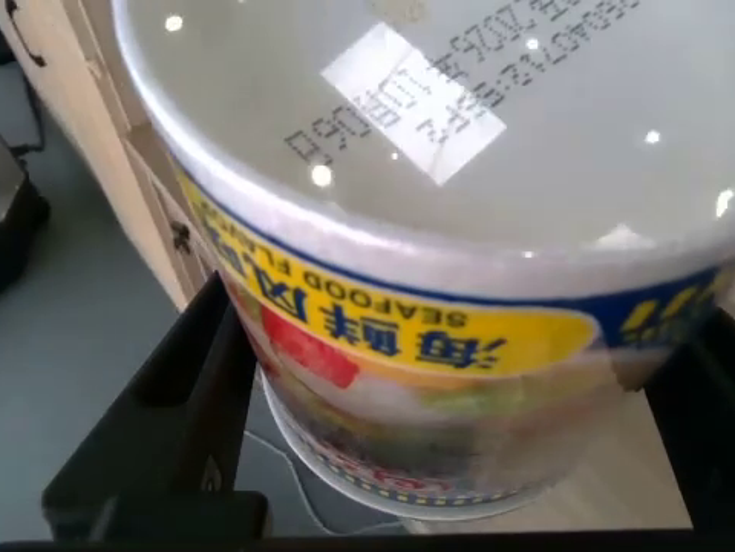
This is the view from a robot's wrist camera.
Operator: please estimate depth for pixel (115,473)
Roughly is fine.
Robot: 7 cm
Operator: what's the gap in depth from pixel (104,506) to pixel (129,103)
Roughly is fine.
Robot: 65 cm
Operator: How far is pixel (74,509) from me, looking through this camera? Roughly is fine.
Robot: 7 cm
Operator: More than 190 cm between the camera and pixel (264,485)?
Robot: No
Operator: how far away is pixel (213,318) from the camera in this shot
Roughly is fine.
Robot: 10 cm
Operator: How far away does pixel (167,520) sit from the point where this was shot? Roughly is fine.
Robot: 7 cm
